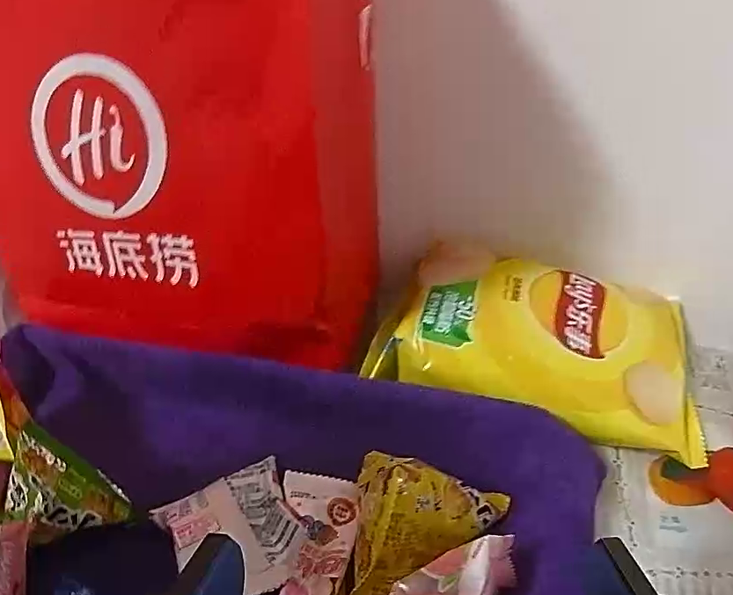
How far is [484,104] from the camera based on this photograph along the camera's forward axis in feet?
0.94

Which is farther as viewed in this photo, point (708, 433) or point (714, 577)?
point (708, 433)

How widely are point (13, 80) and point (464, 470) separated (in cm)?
28.8

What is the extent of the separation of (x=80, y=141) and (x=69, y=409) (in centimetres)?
15.6

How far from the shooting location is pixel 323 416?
0.26 m

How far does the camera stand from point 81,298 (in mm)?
287

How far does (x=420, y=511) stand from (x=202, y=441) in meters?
0.13

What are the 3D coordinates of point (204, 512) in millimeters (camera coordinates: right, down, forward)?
(-70, 87, 207)

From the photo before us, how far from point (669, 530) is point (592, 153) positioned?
210mm

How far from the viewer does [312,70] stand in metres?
0.18

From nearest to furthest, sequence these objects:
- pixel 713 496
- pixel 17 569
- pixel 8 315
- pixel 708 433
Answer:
pixel 17 569 < pixel 713 496 < pixel 708 433 < pixel 8 315

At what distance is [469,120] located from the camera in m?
0.29

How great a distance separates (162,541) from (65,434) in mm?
103

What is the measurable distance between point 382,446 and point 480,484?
50 millimetres

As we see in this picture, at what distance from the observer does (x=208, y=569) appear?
0.289 feet

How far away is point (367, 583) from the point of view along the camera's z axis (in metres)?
0.18

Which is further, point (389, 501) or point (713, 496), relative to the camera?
point (713, 496)

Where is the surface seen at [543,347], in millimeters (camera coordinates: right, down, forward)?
(90, 24, 266)

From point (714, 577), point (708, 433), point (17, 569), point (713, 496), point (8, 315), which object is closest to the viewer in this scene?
point (17, 569)

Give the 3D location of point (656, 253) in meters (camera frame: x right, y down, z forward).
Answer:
(0.182, -0.035, 0.310)

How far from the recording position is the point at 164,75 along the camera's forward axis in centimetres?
19.4

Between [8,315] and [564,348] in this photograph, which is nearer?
[564,348]

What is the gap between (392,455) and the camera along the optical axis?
24.8 centimetres
